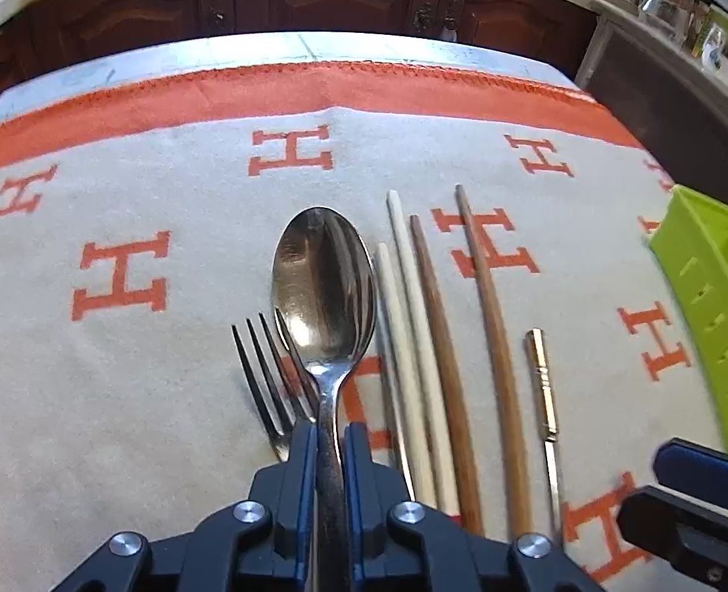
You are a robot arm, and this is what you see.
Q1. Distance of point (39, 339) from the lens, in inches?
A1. Looks like 5.1 inches.

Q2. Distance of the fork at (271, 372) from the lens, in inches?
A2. Looks like 5.5 inches.

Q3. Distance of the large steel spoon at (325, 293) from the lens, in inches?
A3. Looks like 5.7 inches.

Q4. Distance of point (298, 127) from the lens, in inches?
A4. Looks like 9.1 inches.

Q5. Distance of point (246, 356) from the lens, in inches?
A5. Looks like 5.6 inches.

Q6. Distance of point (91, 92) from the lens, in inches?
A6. Looks like 9.7 inches.

